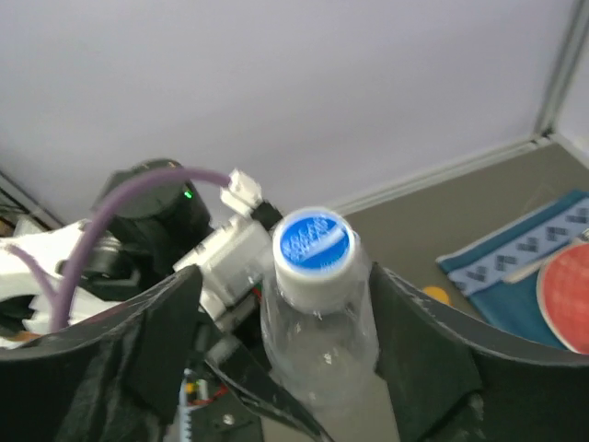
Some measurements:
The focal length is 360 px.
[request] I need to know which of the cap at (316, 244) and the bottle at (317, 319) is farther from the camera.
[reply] The bottle
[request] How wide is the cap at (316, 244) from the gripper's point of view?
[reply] 2.8 centimetres
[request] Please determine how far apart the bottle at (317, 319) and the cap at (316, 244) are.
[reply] 4.5 centimetres
